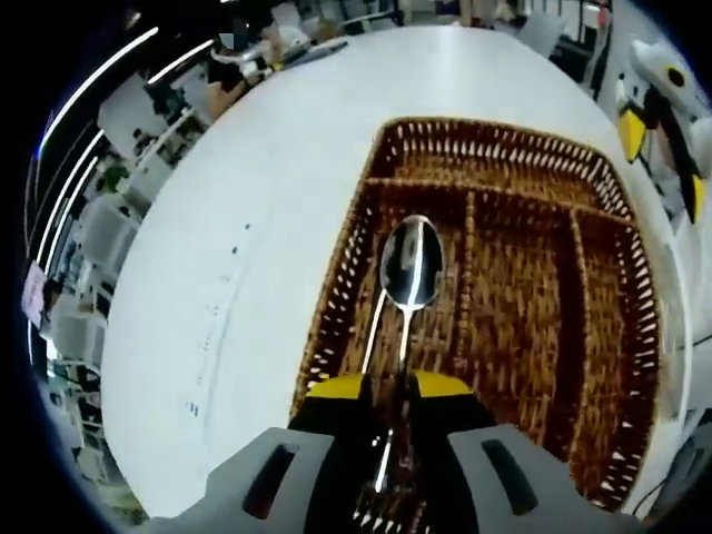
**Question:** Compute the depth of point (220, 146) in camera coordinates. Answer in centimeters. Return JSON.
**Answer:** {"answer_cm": 30.9}

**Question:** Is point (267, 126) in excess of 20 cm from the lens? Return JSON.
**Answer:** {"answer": true}

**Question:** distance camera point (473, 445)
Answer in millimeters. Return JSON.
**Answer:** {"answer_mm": 50}

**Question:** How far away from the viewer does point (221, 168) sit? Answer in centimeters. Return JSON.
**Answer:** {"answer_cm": 27.5}

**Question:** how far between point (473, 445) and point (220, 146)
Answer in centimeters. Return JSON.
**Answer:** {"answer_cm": 49.0}

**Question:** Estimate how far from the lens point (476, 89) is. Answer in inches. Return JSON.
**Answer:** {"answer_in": 11.0}

